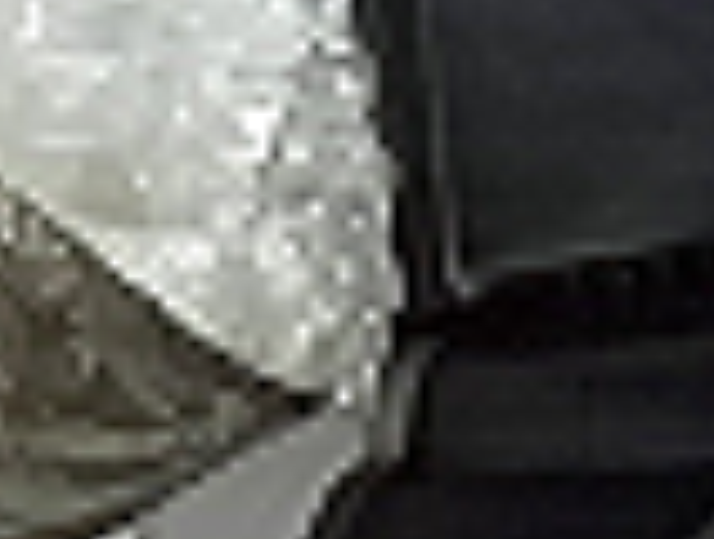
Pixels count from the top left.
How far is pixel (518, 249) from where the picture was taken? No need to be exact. That's 52 cm.
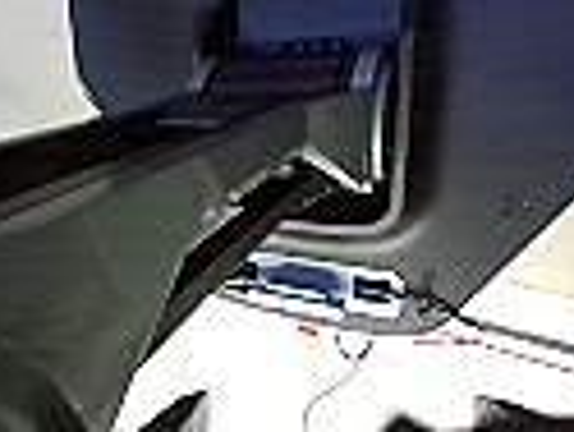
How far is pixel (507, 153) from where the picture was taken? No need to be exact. That's 36 cm.
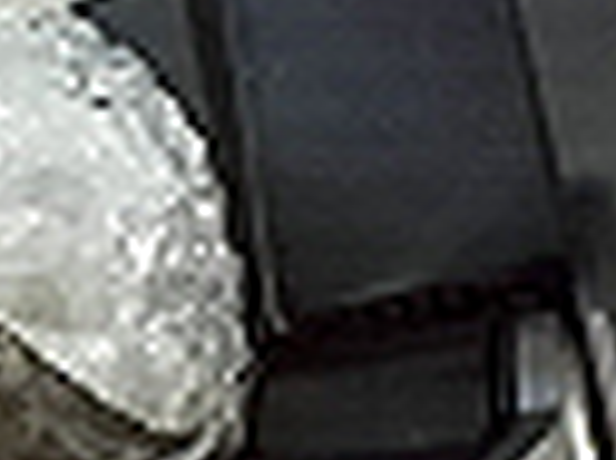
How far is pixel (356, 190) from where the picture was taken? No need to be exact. That's 52 cm.
